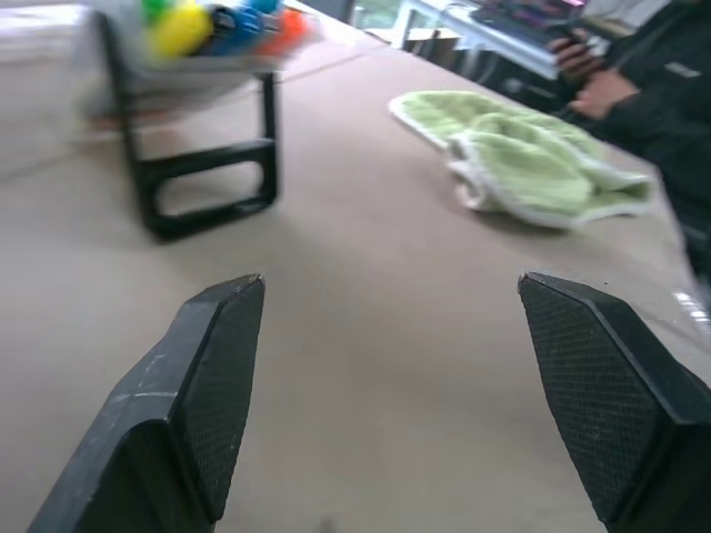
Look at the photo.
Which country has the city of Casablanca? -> Morocco
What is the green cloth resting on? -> The green cloth is resting on the tan tabletop.
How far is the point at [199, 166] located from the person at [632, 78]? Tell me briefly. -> Somewhere around 95.1 centimetres.
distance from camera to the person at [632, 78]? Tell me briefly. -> 85.4 centimetres, roughly.
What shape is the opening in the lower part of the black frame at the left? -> It is roughly a rectangle with rounded corners.
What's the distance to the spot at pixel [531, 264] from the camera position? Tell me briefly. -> About 29.3 centimetres from the camera.
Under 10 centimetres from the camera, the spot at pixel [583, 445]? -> yep
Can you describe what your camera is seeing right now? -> I see a light tan tabletop between my two dark gripper fingers, with a folded cloth toward the back. At the upper left is a black frame with some brightly coloured items above it, and at the upper right part of a person in dark clothing is visible.
